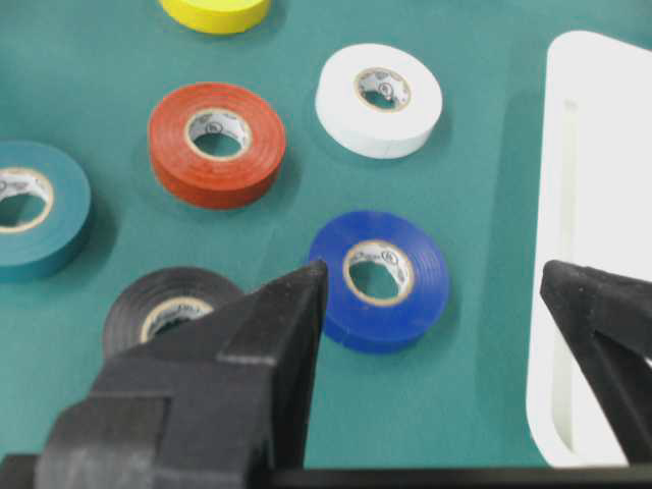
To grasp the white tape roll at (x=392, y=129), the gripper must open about 7.4cm.
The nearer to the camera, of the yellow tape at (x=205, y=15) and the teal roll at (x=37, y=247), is the teal roll.
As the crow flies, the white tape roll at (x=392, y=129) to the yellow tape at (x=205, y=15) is 14.0cm.
